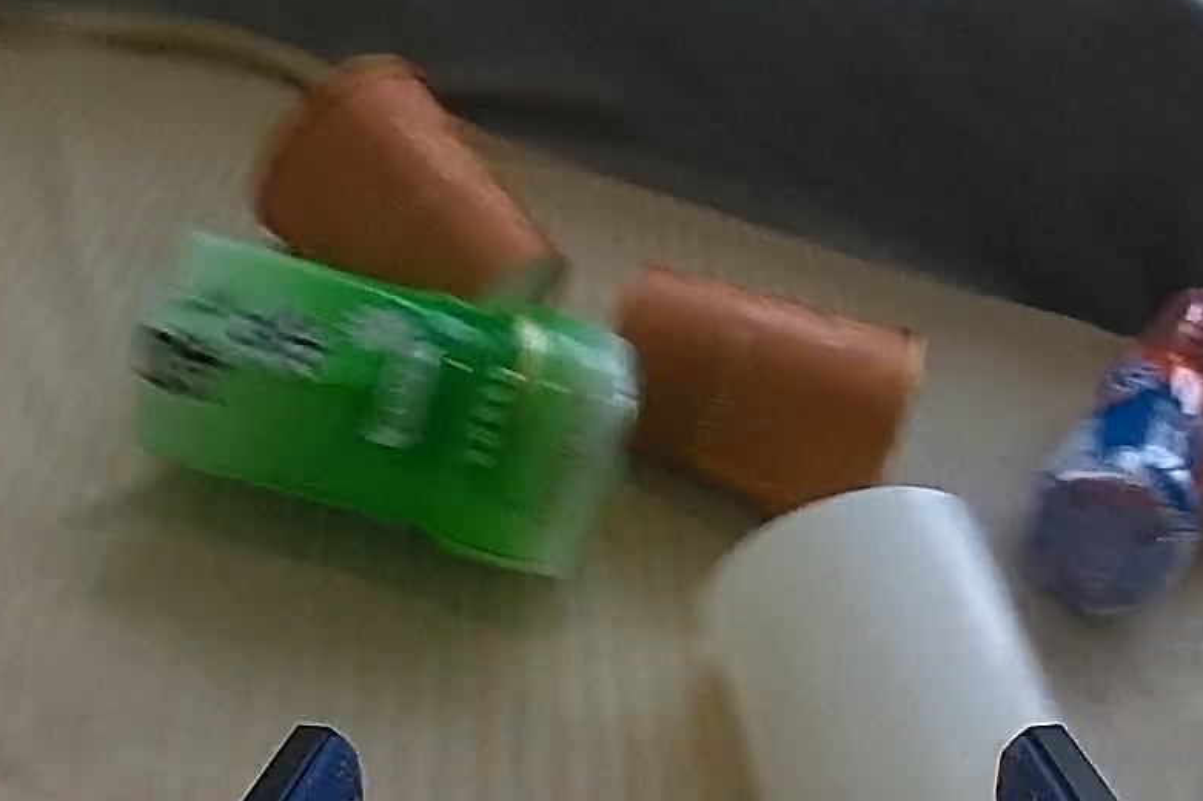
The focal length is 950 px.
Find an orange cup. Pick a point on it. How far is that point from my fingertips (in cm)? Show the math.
Where the fingertips would meet: pixel (680, 729), depth ≈ 13.1 cm
Orange cup: pixel (770, 399), depth ≈ 26.6 cm
Ahead = object depth − fingertip depth = 26.6 − 13.1 = 13.5 cm
Right of the fingertips ≈ 2.5 cm
Down from the fingertips ≈ -5.8 cm
Distance = √(ahead² + right² + down²) = √(13.5² + 2.5² + (-5.8)²) = 14.9 cm
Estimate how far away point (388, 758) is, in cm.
20.5
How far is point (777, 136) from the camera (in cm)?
46.0
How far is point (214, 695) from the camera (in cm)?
19.7
